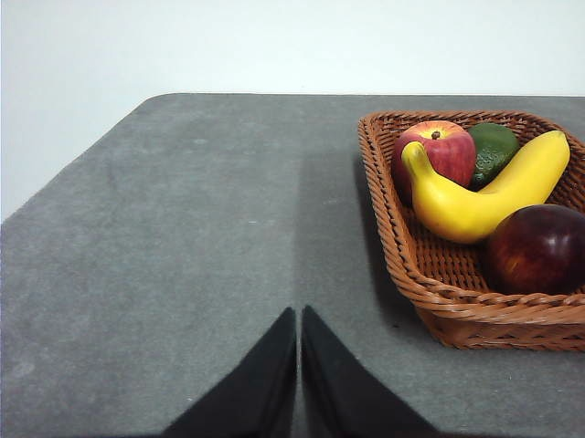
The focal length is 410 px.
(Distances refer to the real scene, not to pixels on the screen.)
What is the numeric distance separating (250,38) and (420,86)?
28.5 centimetres

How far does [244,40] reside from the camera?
0.65 metres

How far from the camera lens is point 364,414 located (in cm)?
7.1

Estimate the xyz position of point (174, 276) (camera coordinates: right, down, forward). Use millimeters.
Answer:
(-94, 43, 312)

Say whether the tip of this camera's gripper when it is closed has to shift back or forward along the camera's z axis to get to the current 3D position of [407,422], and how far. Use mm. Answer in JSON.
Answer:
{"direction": "back", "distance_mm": 54}

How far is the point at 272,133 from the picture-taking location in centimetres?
55.6

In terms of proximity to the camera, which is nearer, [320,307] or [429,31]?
[320,307]

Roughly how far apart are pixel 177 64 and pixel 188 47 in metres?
0.03

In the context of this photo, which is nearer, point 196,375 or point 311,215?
point 196,375

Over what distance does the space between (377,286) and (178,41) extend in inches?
21.25

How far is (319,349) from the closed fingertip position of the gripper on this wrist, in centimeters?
2.9

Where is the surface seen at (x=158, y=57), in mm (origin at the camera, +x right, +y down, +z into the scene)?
(-225, -259, 667)

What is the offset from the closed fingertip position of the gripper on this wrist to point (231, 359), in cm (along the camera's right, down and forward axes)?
(-4.2, 5.5, 12.7)

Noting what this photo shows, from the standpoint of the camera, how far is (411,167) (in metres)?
0.28

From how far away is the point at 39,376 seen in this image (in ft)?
0.79

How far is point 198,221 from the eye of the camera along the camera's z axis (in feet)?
1.23

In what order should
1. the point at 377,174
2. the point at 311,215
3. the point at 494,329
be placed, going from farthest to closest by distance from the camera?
the point at 311,215 → the point at 377,174 → the point at 494,329

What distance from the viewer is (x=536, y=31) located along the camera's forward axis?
641 mm

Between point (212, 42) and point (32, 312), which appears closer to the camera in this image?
point (32, 312)

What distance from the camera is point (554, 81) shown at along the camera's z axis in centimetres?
68.4

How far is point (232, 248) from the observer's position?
0.34 m

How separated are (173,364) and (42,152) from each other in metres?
0.68

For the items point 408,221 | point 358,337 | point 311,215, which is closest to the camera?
point 358,337

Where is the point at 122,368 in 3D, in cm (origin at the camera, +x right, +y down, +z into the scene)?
(-10.4, 8.7, 24.5)

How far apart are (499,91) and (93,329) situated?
69.2cm

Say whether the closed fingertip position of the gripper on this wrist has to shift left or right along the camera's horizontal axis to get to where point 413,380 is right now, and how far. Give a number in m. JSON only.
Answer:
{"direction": "right", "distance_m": 0.064}

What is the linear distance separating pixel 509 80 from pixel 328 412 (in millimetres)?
744
